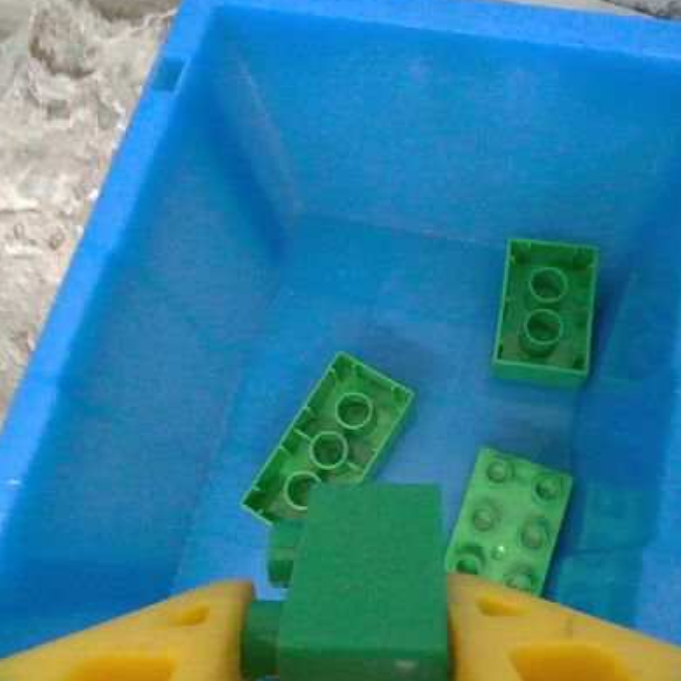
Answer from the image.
The small green plastic brick seen at (542, 341) lies, in relation to the blue bin seen at (337, 151), on the right side of it in the image.
In this shot, the vertical image direction of the small green plastic brick seen at (542, 341) with respect to the blue bin seen at (337, 151) is down.
